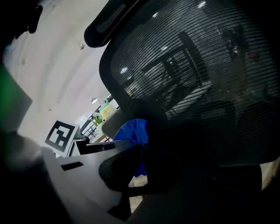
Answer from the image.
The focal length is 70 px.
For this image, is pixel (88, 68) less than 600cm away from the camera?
Yes.
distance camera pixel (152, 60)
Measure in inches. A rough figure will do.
4in.
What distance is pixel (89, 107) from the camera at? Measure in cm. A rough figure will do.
547cm.
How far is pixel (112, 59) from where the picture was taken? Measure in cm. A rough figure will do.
16cm.
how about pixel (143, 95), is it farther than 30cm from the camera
No.
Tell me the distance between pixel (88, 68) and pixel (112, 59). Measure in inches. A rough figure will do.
174in.
